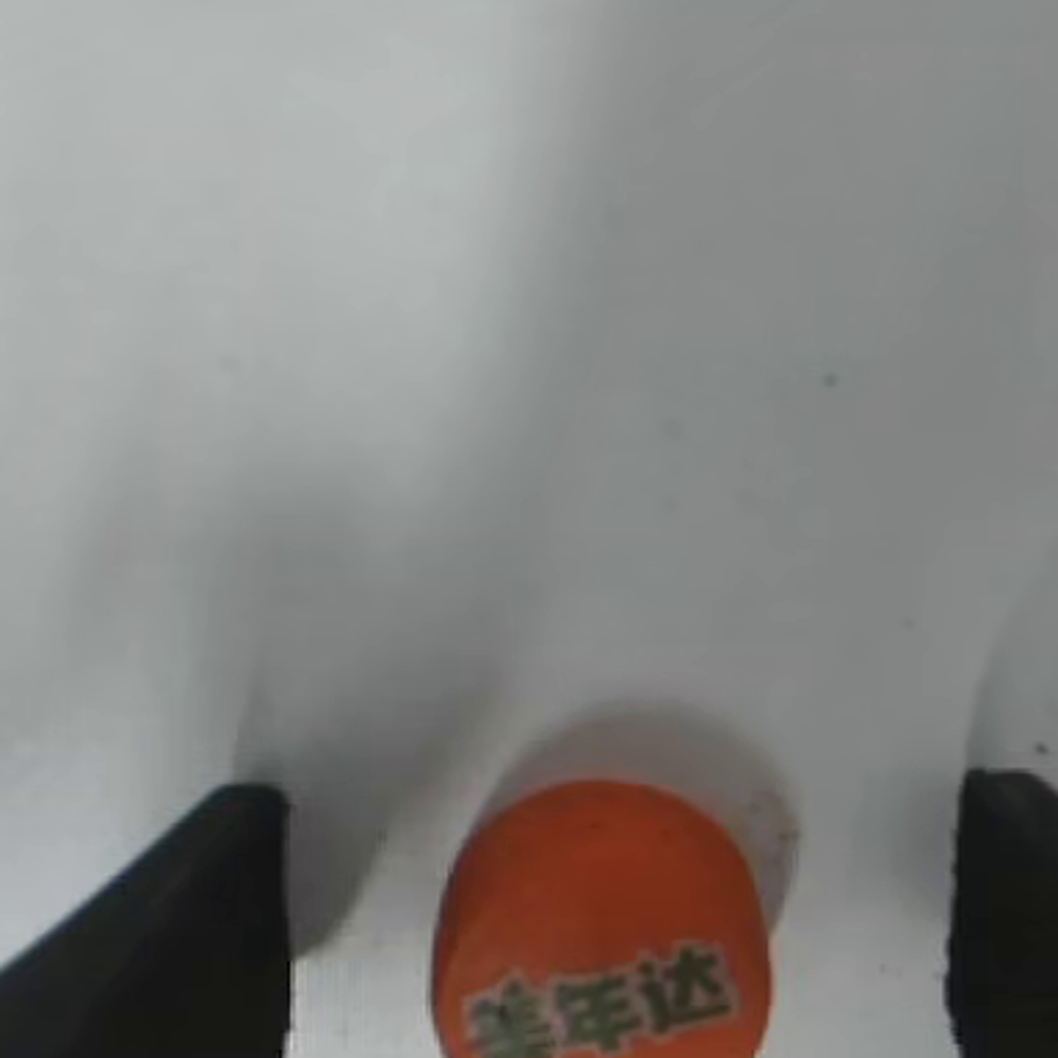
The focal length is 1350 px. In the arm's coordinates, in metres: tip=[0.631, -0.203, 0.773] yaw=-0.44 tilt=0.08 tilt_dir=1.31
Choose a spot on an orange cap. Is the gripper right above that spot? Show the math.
Orange cap: pixel (600, 954)
Spot straight below the gripper: (629, 884)
Offset right in the picture ≈ -0.002 m
Offset up in the picture ≈ 0.005 m (measured parallel to the ground, though from here the point appears below the landing spot)
Picture right, in the arm's axes = (cos(yaw), sin(yaw)) = (cos(-0.44), sin(-0.44)) = (0.905, -0.426)
Picture up, in the arm's axes = (-sin(yaw), cos(yaw)) = (0.426, 0.905)
Move = offset right × picture right + offset up × picture up = -0.002 × (0.905, -0.426) + 0.005 × (0.426, 0.905) = (0.000, 0.005) m
Goal = tip + move = (0.631, -0.203) + (0.000, 0.005) = (0.631, -0.198) m
Distance to move = √(0.000² + 0.005²) = 0.005 m
Lined up (within 0.02 m)? 0.005 < 0.02, so yes
